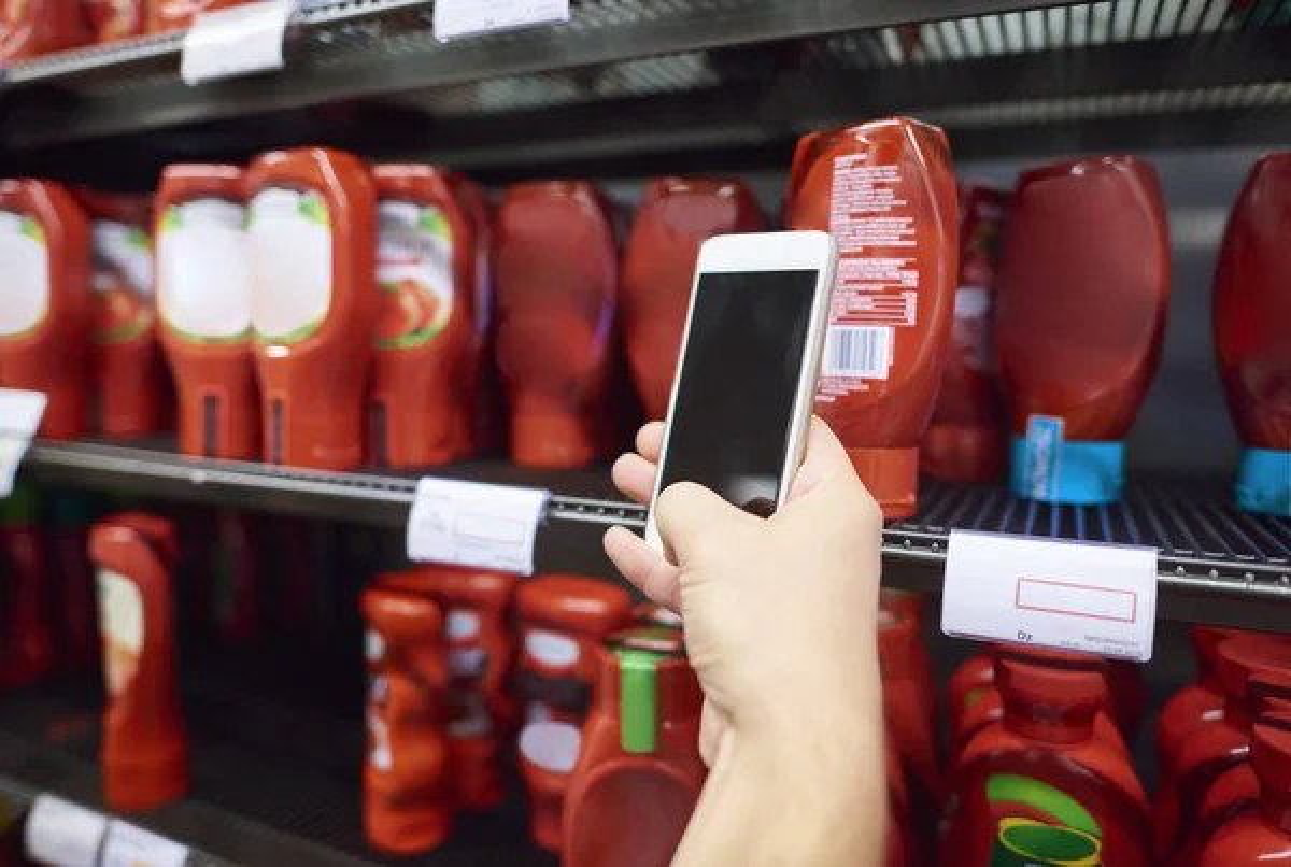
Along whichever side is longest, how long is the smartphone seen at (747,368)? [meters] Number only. 0.148
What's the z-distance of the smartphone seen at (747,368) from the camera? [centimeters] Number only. 55.0
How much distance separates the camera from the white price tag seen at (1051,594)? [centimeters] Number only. 51.9
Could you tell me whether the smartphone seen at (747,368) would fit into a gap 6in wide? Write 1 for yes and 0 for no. 1
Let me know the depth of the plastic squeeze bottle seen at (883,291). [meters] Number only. 0.583
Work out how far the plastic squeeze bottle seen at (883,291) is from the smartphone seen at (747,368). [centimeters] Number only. 8.3
